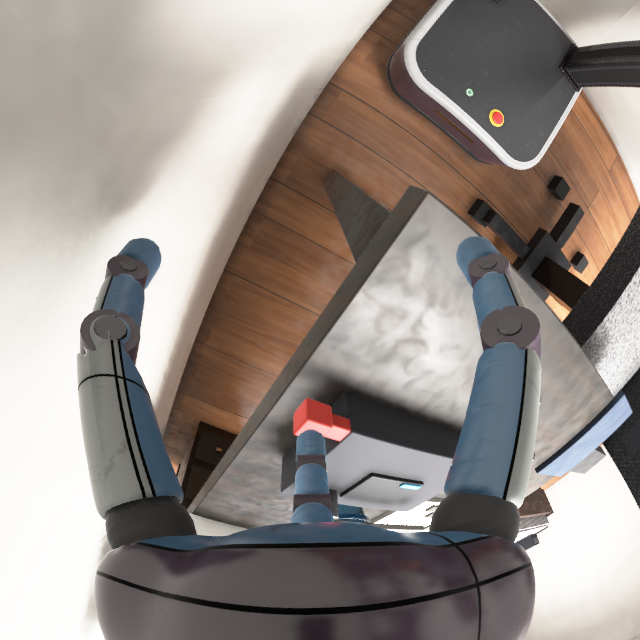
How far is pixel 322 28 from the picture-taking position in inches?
8.67

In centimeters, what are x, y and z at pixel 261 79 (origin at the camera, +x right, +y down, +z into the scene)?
(-4.9, -20.2, 18.7)

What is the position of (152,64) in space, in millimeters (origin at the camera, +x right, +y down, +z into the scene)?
(-60, -92, 65)

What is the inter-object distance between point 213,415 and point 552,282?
162.9 centimetres

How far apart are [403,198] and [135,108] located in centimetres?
19.2

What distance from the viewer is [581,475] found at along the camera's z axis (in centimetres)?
235.4

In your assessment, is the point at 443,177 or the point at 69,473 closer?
the point at 69,473

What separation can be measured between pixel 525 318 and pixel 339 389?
0.720ft

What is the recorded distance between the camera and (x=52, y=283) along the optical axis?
0.080 m

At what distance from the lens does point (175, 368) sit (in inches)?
31.15

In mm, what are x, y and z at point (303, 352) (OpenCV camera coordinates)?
(-15, 30, 269)

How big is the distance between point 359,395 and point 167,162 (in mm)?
249

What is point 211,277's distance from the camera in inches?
28.25

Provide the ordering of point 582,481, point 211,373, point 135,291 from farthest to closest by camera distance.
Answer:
point 582,481
point 211,373
point 135,291

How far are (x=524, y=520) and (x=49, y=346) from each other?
3.094m

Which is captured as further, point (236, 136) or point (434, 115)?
point (434, 115)

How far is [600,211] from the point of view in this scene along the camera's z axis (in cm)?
86.4

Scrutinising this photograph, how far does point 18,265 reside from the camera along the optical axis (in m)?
0.056

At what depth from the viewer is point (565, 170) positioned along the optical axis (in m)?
0.789

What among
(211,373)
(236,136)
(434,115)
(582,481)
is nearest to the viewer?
(236,136)

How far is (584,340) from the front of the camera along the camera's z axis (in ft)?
1.530

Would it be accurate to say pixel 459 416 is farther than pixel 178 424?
No

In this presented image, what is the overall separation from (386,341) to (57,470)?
271 mm
